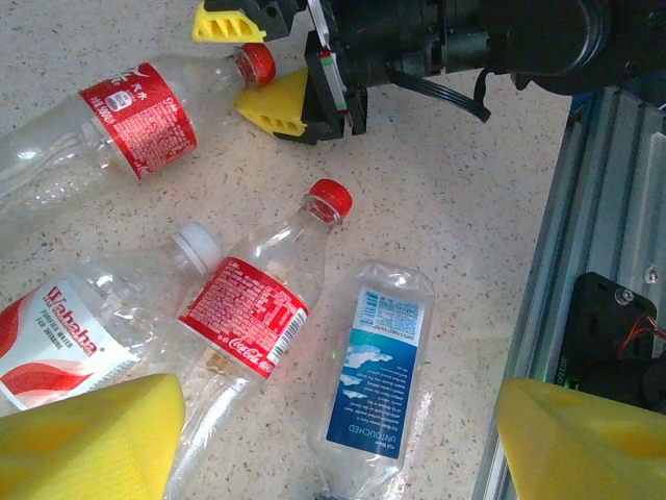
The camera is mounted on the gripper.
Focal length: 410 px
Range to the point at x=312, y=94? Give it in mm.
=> Around 288 mm.
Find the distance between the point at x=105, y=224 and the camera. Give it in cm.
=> Somewhere near 27.5 cm.
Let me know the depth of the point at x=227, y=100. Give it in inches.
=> Approximately 11.3 in.
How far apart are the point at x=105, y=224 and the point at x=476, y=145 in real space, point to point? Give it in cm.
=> approx 30.3 cm
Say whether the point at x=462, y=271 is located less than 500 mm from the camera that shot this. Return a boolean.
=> true
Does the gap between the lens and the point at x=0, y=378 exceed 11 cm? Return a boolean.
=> true
